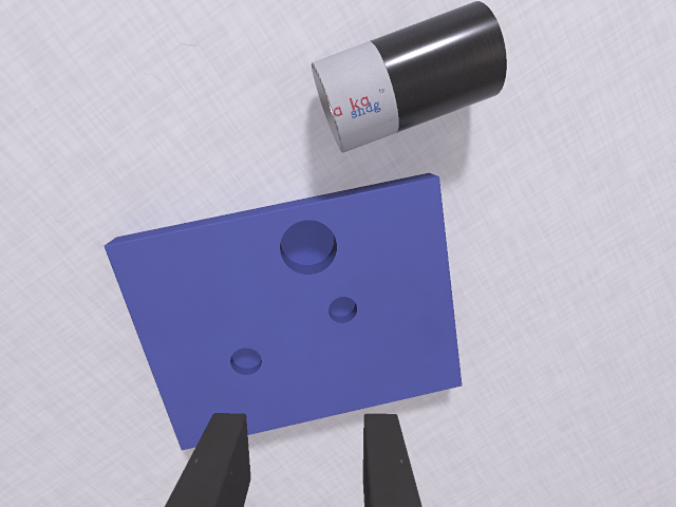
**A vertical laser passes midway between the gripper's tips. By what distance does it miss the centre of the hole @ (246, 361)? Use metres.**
0.028

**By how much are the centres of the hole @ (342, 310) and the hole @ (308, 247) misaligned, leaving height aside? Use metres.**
0.032

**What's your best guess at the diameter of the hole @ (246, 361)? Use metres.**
0.013

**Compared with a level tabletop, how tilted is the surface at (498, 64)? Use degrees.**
20

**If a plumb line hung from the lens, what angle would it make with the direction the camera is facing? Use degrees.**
19

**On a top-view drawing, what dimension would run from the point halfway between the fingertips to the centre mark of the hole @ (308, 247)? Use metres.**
0.037

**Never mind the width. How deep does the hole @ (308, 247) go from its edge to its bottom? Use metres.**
0.012

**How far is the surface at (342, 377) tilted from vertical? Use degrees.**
90

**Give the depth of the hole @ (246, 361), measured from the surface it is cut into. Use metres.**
0.005

